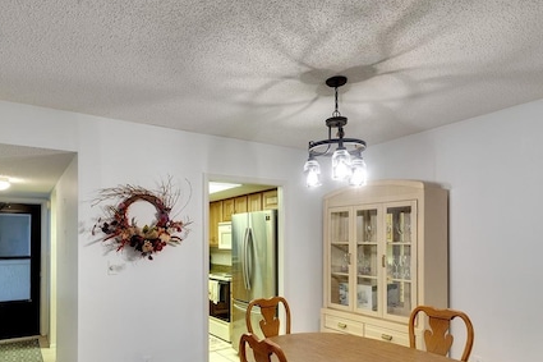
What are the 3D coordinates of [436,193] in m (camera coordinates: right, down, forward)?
(1.32, 0.11, 3.20)

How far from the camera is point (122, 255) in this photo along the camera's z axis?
9.89 ft

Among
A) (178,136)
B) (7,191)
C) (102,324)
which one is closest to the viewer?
(102,324)

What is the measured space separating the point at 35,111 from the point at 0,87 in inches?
14.2

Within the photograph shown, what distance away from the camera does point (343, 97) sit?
107 inches

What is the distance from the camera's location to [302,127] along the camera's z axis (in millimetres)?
3375

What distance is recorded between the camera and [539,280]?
8.83 feet

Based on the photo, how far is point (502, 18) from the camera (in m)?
1.78

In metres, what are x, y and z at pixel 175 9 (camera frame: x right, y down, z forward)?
(-0.40, -0.71, 1.67)

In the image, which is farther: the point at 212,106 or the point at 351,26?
the point at 212,106

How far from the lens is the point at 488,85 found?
253cm

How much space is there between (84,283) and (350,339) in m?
1.97

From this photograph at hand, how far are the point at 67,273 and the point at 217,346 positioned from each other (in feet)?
7.83

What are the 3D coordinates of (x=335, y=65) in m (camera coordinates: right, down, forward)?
(0.34, -0.62, 2.21)

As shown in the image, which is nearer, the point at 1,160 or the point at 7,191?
the point at 1,160

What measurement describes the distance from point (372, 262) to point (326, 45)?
214 centimetres

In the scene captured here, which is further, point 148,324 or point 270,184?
point 270,184

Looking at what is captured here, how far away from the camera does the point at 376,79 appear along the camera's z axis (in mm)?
2419

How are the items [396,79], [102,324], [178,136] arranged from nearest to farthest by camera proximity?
1. [396,79]
2. [102,324]
3. [178,136]

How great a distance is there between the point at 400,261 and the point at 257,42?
2182mm

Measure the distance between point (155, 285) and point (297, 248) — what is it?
1.54 meters

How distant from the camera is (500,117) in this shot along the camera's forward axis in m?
3.03

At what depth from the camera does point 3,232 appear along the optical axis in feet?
18.5
